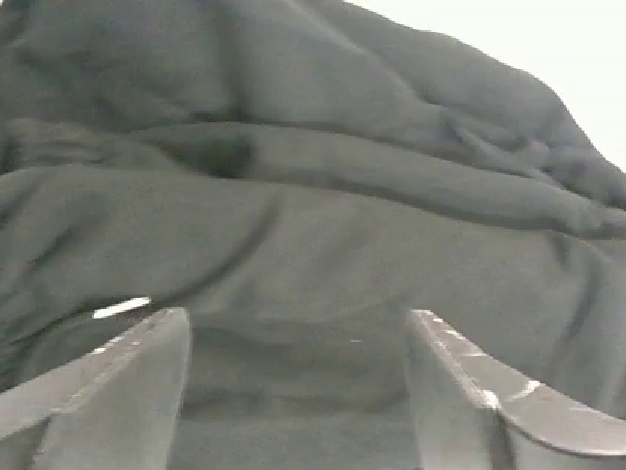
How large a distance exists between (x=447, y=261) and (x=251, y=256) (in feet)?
0.31

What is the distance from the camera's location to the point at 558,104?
34.6 centimetres

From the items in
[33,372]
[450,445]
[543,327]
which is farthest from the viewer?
[543,327]

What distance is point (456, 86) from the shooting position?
30.3 cm

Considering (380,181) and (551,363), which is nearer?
(380,181)

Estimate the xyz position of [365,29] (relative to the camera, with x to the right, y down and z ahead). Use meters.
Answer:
(0.025, -0.096, 0.277)

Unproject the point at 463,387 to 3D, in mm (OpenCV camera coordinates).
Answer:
(24, 24, 91)

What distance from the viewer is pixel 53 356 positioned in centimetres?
19.8

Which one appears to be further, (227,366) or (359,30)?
(359,30)

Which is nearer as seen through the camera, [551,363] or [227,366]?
[227,366]

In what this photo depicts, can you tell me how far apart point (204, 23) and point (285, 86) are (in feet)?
0.13

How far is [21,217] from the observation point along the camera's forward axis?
0.19 metres

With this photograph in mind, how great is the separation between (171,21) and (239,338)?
12.6 cm

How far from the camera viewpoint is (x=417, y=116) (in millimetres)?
281

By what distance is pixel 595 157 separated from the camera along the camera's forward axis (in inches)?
13.95

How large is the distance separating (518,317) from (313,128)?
134mm

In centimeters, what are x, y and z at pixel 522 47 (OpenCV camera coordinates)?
(12.3, -11.0, 34.5)

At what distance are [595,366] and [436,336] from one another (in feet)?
0.80

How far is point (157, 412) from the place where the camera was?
117 mm

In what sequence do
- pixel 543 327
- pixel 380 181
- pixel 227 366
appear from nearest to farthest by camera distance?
1. pixel 227 366
2. pixel 380 181
3. pixel 543 327

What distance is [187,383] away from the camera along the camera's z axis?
0.22 metres

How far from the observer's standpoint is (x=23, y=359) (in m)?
0.20

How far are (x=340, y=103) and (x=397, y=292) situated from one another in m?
0.09
